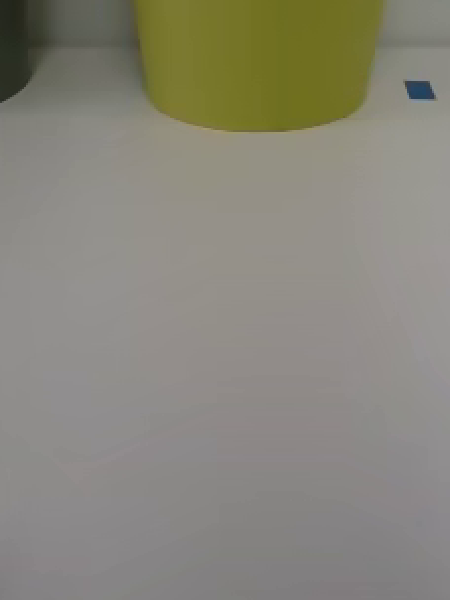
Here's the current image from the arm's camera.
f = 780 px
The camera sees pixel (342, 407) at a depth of 28.9 centimetres.
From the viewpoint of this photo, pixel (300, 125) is 49.4 centimetres away.
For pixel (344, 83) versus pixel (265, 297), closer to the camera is pixel (265, 297).
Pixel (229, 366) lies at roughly 30.7 centimetres from the camera.
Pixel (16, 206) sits 41.2 centimetres from the camera.
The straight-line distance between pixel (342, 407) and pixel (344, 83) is 27.2 centimetres.
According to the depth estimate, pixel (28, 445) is 27.1 centimetres from the camera.
